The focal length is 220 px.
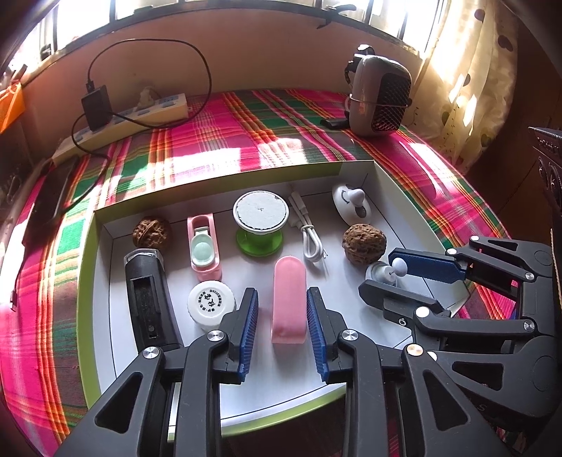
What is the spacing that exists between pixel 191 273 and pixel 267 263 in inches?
2.05

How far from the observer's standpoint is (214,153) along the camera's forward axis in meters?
0.21

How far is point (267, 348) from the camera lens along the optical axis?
0.11 m

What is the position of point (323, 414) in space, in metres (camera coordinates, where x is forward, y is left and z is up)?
(0.093, -0.025, -0.101)

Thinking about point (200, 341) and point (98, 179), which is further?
point (98, 179)

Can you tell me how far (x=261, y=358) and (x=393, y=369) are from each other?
74mm

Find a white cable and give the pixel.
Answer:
[309, 232]

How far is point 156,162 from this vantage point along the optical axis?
201mm

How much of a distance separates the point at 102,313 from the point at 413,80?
85.9cm

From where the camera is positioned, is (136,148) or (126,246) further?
(136,148)

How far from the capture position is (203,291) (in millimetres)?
111

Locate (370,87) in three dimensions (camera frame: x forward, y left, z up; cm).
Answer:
(21.8, -11.8, 20.1)

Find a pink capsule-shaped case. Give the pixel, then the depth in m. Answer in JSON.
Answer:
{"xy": [289, 299], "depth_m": 0.109}

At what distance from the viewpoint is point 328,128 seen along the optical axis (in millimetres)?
294

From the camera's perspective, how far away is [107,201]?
6.48 inches

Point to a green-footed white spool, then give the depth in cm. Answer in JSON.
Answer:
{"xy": [261, 220], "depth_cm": 12.7}

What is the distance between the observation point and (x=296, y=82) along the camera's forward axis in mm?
405

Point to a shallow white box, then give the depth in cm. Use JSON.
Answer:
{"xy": [105, 316], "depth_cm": 10.1}

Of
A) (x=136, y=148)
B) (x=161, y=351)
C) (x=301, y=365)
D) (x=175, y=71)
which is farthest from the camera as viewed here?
(x=175, y=71)

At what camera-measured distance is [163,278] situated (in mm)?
117

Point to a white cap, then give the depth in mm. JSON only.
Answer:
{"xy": [211, 304], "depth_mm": 107}

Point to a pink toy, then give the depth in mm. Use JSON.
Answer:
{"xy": [204, 248], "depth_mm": 123}
